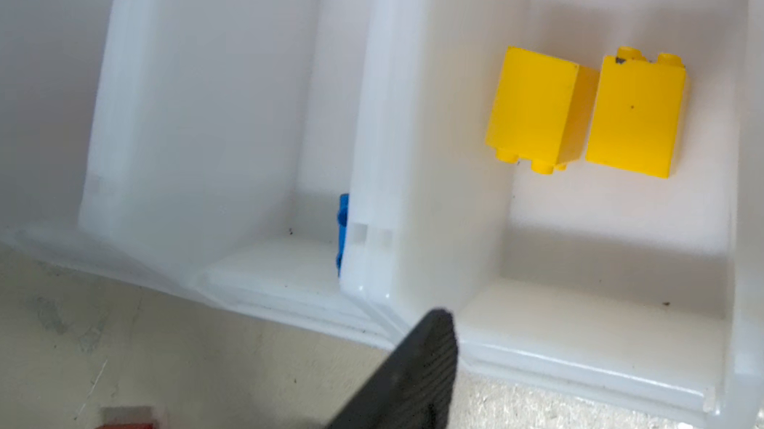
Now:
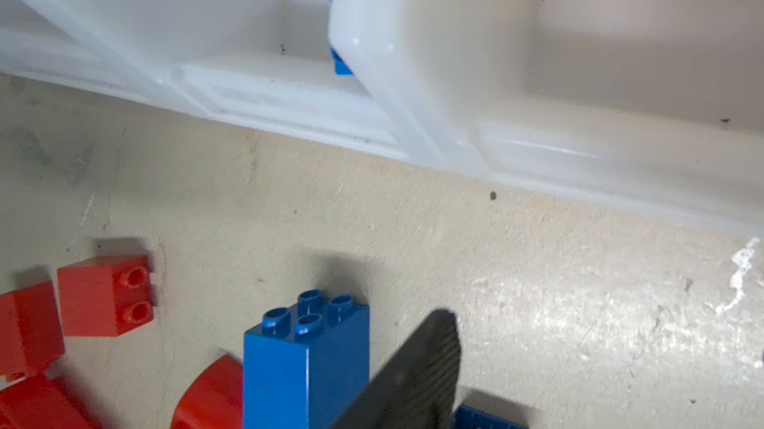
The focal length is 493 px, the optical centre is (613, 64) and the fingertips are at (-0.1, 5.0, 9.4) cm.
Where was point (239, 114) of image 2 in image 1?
[250, 305]
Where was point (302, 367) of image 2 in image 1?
out of view
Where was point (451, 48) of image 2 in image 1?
[435, 275]
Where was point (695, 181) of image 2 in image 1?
[633, 382]
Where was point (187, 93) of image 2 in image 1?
[207, 292]
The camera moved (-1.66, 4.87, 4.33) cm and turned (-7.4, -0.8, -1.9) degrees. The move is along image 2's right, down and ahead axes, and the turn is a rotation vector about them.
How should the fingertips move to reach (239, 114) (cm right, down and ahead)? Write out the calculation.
Match in image 1: (250, 305)
Lens distortion: small, but non-square pixels can throw off triangulation
Depth ≈ 18.4 cm
Right of the camera = (x - centre x) · depth / focal length = (239 - 613) · 18.4 / 493 = -14.0 cm
Down from the camera = (y - centre y) · depth / focal length = (114 - 64) · 18.4 / 493 = 1.9 cm
Offset = (right, down, depth) - fingertips = (-14.0, 1.9, 18.4) - (-0.1, 5.0, 9.4) = (-13.9, -3.1, 9.0) cm
Is that point where the fingertips would close? no
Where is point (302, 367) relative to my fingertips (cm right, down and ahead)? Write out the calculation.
Match in image 1: out of view, so can't triangulate
Depth ≈ 18.9 cm
Right of the camera ≈ -12.0 cm
Down from the camera ≈ 10.9 cm
Offset = (right, down, depth) - fingertips = (-12.0, 10.9, 18.9) - (-0.1, 5.0, 9.4) = (-11.9, 5.9, 9.5) cm
Is that point where the fingertips would close? no
